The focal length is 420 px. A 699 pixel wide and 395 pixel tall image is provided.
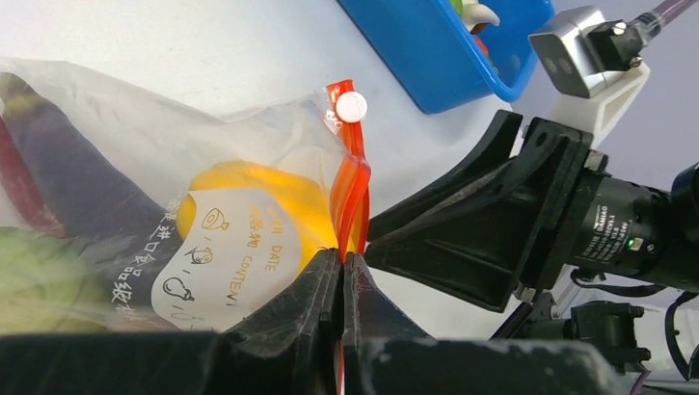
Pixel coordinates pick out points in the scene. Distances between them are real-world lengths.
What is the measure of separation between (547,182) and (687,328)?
354mm

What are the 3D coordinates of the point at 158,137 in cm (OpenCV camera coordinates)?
(-15.9, -5.0, 35.2)

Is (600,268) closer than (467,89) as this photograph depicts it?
Yes

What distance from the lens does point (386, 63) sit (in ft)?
1.844

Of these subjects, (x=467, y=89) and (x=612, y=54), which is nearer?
(x=612, y=54)

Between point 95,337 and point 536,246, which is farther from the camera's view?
point 536,246

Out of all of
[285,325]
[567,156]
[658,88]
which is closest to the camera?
[285,325]

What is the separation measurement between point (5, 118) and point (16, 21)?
0.079 meters

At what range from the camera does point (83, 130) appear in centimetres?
31.8

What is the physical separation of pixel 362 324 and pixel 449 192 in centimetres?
18.7

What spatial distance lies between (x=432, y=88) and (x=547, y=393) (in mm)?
533

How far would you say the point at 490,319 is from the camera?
1.785 feet

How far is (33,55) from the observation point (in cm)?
31.2

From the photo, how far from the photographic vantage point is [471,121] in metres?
0.655

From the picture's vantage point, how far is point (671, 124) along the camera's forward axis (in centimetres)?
66.0

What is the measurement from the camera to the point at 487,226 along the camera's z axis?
0.220m

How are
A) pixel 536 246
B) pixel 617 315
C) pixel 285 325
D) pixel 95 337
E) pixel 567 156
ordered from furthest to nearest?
pixel 617 315
pixel 536 246
pixel 567 156
pixel 285 325
pixel 95 337

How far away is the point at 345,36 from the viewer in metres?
0.530

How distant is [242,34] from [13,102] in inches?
8.37

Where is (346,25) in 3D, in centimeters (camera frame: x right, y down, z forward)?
(-0.4, -21.8, 53.8)

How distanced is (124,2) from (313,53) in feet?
0.639

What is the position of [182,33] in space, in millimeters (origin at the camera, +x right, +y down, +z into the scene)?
(-154, -152, 392)

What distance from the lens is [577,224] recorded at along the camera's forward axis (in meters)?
0.209
